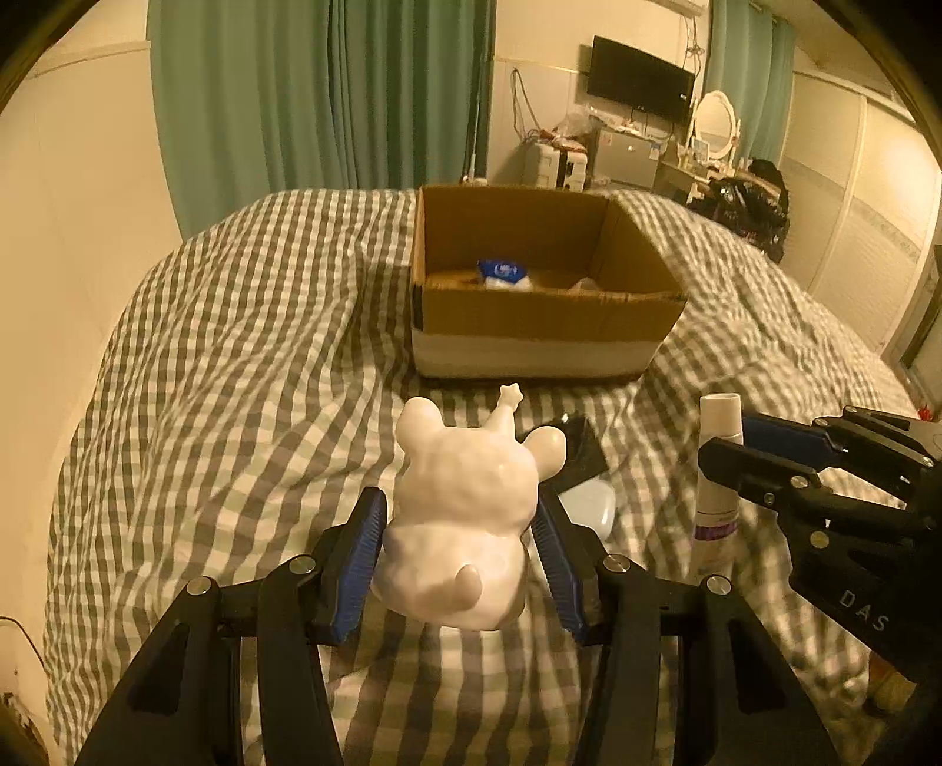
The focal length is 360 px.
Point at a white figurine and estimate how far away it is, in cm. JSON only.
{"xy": [465, 519], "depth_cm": 9.2}
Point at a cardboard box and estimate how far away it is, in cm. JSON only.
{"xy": [530, 330], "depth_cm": 25.2}
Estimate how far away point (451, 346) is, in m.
0.263
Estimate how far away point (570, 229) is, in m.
0.369
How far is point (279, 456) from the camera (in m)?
0.159
